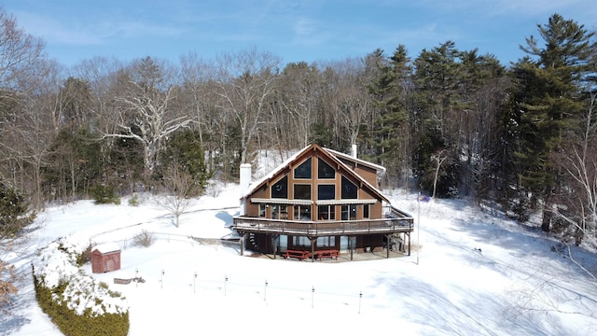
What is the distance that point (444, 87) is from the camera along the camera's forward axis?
147 feet

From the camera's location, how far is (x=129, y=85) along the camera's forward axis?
42000mm

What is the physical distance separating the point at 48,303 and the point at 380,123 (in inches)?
1406

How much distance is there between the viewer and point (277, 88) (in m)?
52.7

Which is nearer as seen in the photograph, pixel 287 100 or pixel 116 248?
pixel 116 248

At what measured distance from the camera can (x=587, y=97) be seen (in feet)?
95.7

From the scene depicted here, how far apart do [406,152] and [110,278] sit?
3416cm

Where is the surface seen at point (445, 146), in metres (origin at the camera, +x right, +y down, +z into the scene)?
(15.65, -2.33, 39.44)

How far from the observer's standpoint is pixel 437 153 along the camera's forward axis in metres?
38.7

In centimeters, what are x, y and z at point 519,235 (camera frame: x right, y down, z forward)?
(1746, 535, 2931)

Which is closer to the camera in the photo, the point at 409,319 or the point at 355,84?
the point at 409,319

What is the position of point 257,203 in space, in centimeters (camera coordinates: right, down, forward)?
(-276, 244, 2517)

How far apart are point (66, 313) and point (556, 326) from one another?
66.7ft

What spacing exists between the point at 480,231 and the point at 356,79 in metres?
30.4

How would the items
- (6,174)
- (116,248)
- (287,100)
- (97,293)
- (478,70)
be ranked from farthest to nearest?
(287,100), (478,70), (6,174), (116,248), (97,293)

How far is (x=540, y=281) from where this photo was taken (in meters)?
21.2

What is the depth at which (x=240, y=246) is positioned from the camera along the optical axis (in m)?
25.6

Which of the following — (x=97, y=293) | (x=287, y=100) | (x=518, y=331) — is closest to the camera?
(x=97, y=293)

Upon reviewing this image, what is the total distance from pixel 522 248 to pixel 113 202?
35010 mm

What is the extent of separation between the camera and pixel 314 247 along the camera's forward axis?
957 inches

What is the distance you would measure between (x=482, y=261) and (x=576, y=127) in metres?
13.0

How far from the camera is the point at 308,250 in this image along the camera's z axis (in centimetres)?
2455

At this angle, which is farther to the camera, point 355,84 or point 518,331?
point 355,84
